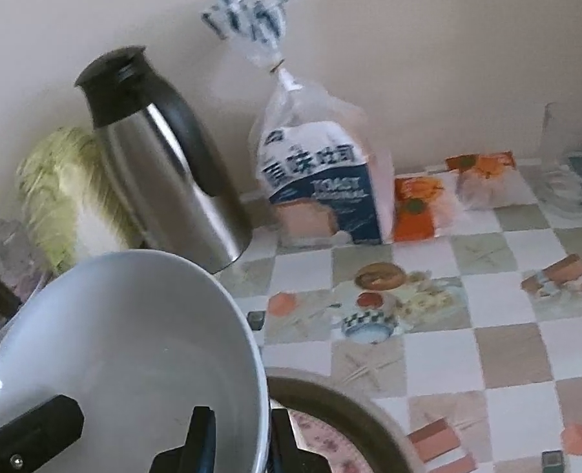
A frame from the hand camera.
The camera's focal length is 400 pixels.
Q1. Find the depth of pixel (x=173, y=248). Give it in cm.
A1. 44.8 centimetres

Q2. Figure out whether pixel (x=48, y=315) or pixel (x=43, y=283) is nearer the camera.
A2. Pixel (x=48, y=315)

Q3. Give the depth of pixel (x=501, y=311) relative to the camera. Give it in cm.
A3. 33.2 centimetres

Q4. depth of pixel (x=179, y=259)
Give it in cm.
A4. 12.2 centimetres

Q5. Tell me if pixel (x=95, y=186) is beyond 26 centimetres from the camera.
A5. Yes

